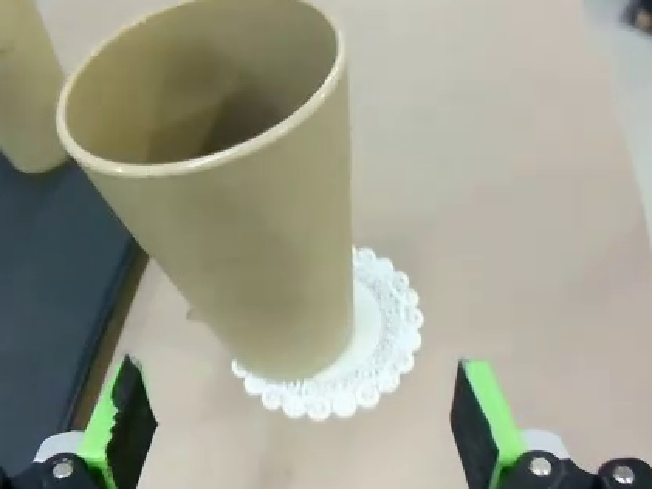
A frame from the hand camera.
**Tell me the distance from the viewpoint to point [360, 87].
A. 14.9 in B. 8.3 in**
A

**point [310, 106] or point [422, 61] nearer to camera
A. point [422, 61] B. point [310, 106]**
B

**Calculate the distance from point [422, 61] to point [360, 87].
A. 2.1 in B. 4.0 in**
A

